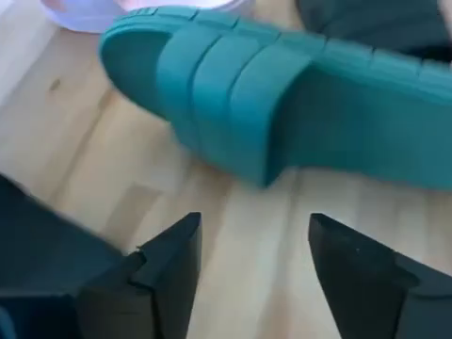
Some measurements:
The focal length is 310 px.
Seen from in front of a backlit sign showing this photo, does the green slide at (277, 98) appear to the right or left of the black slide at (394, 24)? left
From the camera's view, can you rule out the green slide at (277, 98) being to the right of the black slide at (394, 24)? yes
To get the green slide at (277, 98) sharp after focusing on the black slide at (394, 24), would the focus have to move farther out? no
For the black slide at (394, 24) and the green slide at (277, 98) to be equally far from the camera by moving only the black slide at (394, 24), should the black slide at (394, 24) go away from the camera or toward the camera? toward the camera
